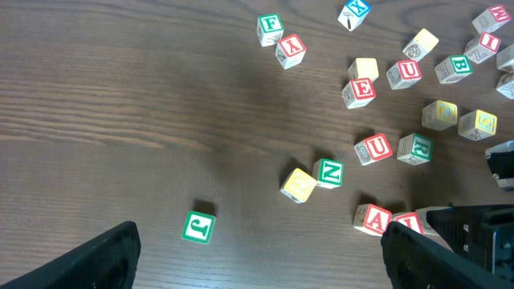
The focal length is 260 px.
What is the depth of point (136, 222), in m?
0.307
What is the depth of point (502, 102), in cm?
40.2
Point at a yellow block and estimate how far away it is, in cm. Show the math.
Pixel: (426, 38)
Endpoints: (419, 33), (434, 46)
Size in pixels = √((434 − 419)² + (46 − 33)²) = 20 px
Actual size ≈ 2.9 cm
Depth = focal length × actual size ÷ size in pixels = 260 × 2.9 ÷ 20 = 37.7 cm
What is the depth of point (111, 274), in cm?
8.3
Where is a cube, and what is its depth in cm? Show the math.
Pixel: (404, 73)
Endpoints: (399, 61), (408, 87)
Size in pixels = √((408 − 399)² + (87 − 61)²) = 28 px
Actual size ≈ 3.9 cm
Depth = focal length × actual size ÷ size in pixels = 260 × 3.9 ÷ 28 = 36.2 cm
